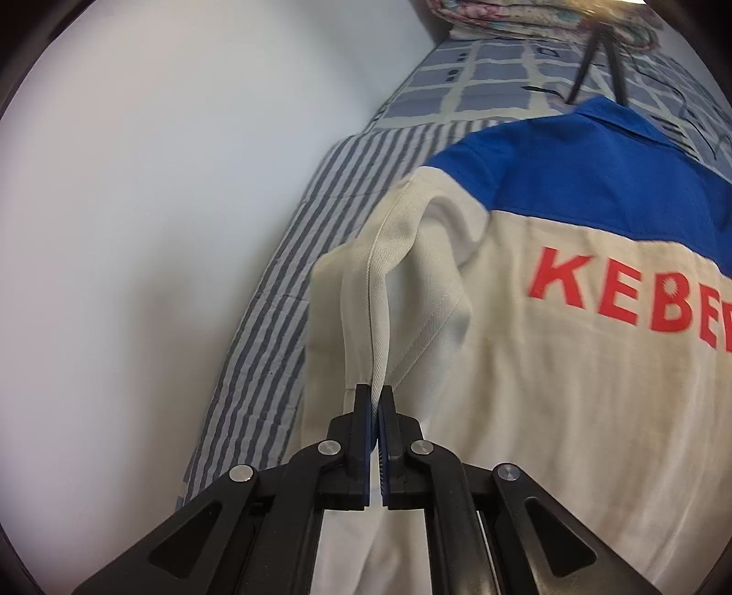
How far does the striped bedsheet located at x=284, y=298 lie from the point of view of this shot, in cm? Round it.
About 31 centimeters from the camera.
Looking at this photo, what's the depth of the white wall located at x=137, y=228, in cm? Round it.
It's roughly 22 centimeters from the lens.
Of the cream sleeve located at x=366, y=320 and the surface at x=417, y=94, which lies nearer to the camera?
The cream sleeve located at x=366, y=320 is nearer the lens.
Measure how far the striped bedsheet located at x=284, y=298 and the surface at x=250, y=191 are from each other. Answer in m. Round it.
It comes to 0.16 meters.
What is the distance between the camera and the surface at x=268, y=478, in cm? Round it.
It's about 7 centimeters away.
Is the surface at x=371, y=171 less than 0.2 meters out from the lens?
no
